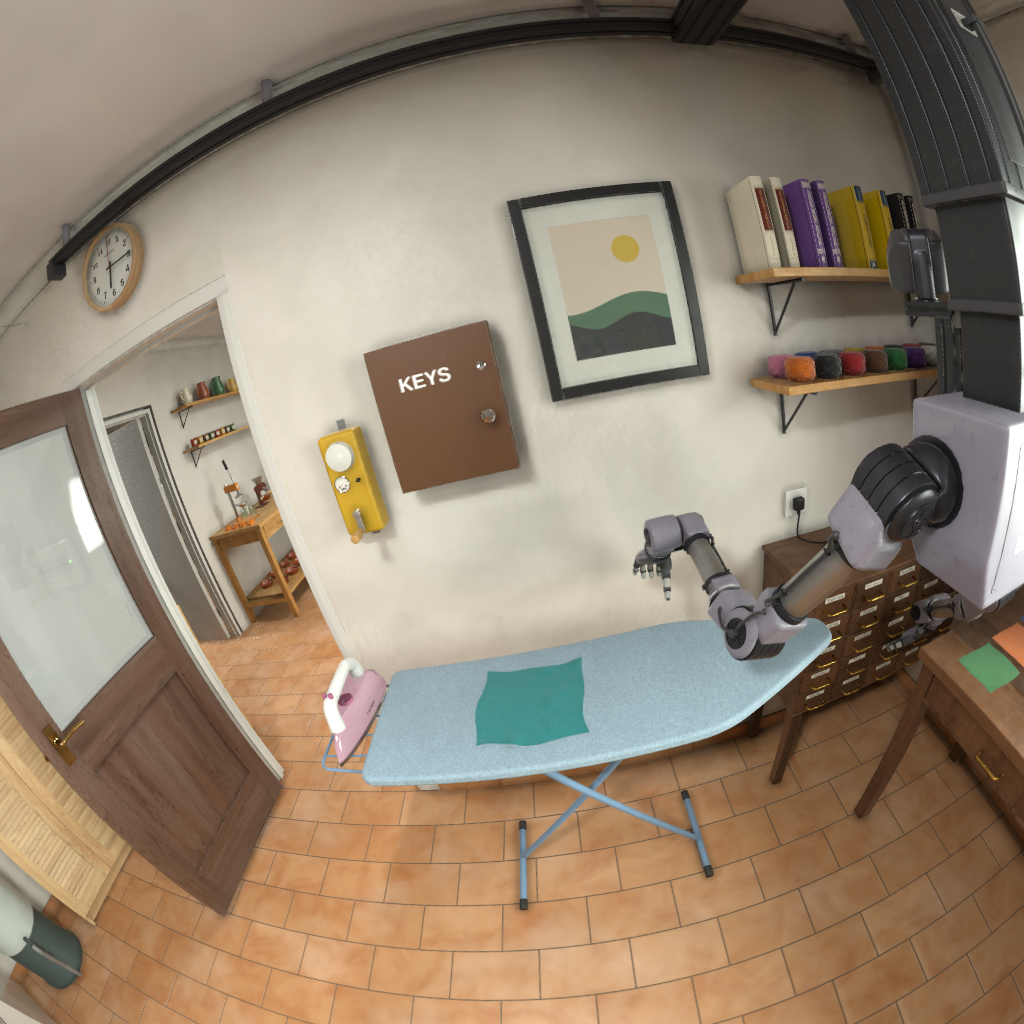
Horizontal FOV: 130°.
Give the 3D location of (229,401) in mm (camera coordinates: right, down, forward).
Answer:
(-2736, -1070, 3693)

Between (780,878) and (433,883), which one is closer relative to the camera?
(780,878)

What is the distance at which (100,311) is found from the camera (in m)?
0.92

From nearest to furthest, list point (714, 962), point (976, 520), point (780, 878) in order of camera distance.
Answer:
1. point (976, 520)
2. point (714, 962)
3. point (780, 878)

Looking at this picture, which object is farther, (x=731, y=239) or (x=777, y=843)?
(x=777, y=843)

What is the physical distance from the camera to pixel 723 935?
830 millimetres

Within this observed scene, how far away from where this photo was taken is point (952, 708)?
64.2 centimetres

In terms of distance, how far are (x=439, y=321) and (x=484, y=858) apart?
1.77 metres

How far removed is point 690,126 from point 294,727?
313.3 centimetres

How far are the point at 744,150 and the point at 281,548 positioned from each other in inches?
187.46

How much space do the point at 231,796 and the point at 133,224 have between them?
7.274 ft

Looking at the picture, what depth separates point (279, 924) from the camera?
104.1 cm

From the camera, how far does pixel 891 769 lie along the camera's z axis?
877mm

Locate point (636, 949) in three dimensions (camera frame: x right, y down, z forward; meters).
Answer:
(0.380, 1.335, 0.876)

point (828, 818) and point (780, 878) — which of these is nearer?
point (780, 878)

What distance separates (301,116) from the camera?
80.0 centimetres

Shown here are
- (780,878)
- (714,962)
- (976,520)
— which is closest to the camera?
(976,520)

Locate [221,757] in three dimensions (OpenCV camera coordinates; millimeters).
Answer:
(-1243, 1050, 1451)

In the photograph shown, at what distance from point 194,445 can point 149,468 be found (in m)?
0.43

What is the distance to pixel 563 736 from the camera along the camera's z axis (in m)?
0.83

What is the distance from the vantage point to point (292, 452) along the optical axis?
3.782 feet

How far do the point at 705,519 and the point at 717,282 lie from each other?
26.03 inches

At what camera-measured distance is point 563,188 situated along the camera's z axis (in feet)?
2.98
